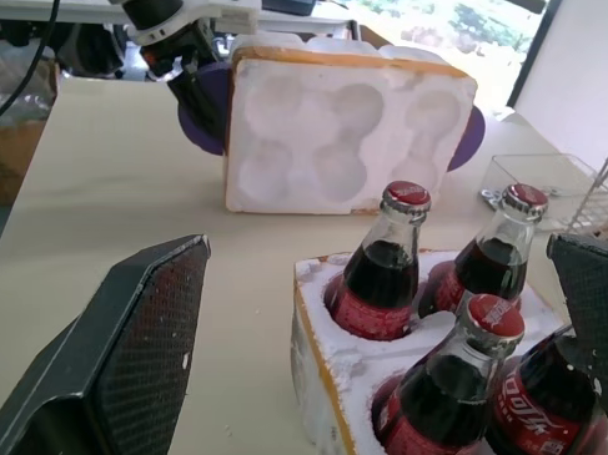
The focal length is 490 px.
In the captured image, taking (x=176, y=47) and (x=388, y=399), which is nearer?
(x=388, y=399)

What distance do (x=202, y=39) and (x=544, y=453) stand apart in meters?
0.422

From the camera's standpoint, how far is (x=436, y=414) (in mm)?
234

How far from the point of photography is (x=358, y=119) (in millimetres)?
501

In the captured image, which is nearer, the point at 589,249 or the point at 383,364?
the point at 589,249

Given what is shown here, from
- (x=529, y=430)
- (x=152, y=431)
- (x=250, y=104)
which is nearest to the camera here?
(x=152, y=431)

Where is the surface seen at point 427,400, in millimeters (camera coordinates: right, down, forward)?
(60, 84, 236)

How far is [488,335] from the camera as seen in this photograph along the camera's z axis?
0.211 m

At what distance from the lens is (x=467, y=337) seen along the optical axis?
219mm

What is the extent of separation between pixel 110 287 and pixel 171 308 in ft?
0.039

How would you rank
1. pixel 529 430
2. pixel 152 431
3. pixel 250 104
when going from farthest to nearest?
pixel 250 104
pixel 529 430
pixel 152 431

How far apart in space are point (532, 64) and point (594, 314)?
4.461ft

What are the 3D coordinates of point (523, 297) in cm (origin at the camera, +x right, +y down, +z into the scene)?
(16.1, 5.1, 35.8)

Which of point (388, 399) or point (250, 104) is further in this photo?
point (250, 104)

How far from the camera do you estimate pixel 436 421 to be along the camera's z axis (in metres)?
0.234

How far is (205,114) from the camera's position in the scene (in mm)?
485

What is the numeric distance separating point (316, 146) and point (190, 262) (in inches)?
16.71

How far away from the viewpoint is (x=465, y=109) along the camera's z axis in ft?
1.734

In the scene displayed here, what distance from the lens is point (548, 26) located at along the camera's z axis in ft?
3.928

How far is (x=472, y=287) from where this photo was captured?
1.092 ft

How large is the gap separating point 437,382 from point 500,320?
4.3cm

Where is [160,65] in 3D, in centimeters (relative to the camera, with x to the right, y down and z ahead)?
(-13.6, -15.5, 46.6)

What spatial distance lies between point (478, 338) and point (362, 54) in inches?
13.04
